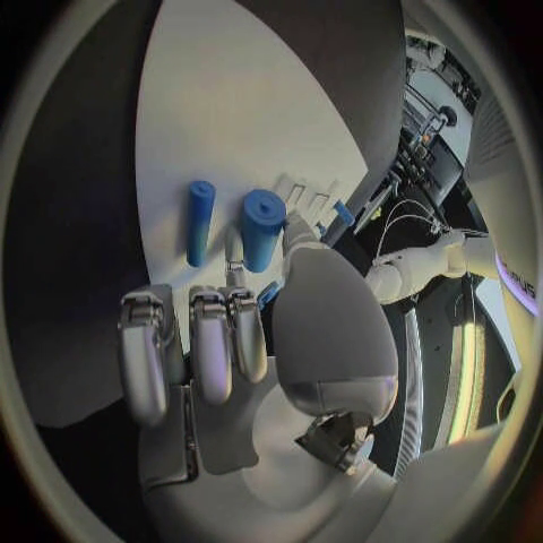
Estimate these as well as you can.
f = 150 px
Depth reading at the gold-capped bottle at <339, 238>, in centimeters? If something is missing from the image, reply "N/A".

N/A

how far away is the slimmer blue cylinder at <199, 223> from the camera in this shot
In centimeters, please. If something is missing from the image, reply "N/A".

About 7.9 cm.

